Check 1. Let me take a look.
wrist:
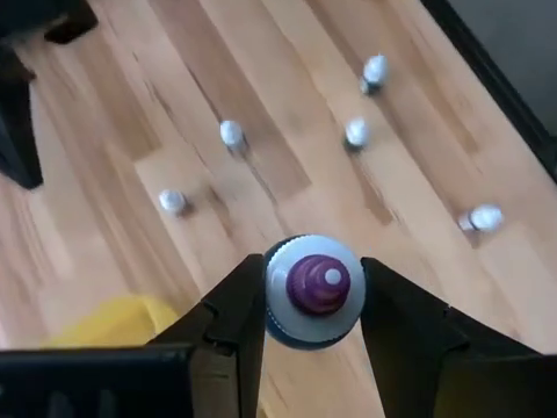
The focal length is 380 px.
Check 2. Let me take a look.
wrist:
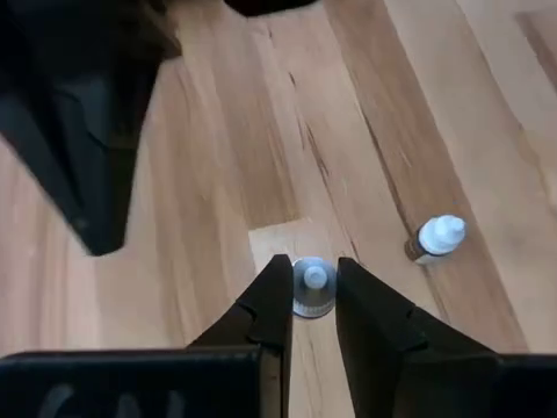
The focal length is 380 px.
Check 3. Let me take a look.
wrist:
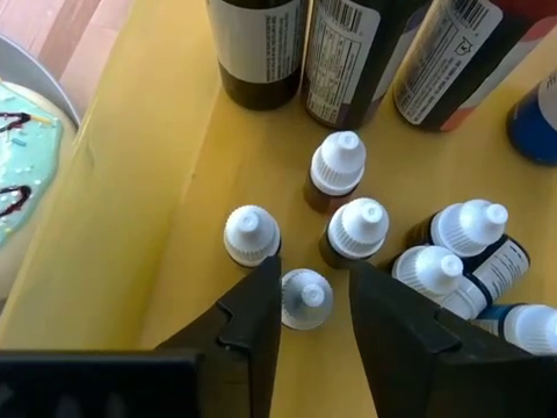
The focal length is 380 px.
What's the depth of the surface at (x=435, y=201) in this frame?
15.5 cm.
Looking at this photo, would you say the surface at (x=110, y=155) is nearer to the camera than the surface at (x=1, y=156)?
Yes.
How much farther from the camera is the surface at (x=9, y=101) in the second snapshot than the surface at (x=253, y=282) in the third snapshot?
2.7 cm.
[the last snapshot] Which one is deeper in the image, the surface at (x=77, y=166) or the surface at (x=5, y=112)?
The surface at (x=5, y=112).
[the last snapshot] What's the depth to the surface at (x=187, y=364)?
3.5 cm.
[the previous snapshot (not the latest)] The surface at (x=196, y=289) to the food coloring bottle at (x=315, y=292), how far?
12.2 cm.
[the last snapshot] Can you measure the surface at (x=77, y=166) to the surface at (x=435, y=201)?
13.1 cm.
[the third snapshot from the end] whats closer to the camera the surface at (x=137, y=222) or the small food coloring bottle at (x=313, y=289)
The small food coloring bottle at (x=313, y=289).
